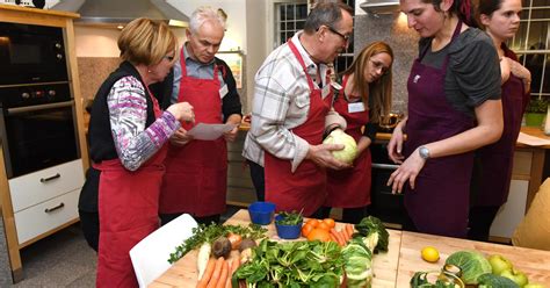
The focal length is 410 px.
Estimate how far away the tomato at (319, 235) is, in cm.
139.3
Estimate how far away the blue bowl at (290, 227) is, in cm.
143.1
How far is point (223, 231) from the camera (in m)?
1.42
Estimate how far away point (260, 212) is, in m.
1.56
